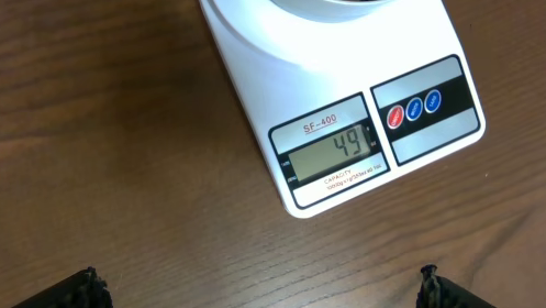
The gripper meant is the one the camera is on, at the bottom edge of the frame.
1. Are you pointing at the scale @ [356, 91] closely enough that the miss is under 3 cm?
nope
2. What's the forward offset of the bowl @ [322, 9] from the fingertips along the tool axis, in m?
0.119
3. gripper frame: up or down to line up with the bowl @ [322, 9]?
up
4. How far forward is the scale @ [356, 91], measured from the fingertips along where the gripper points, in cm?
15.7
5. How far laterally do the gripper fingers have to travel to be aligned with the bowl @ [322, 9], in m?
0.029 right
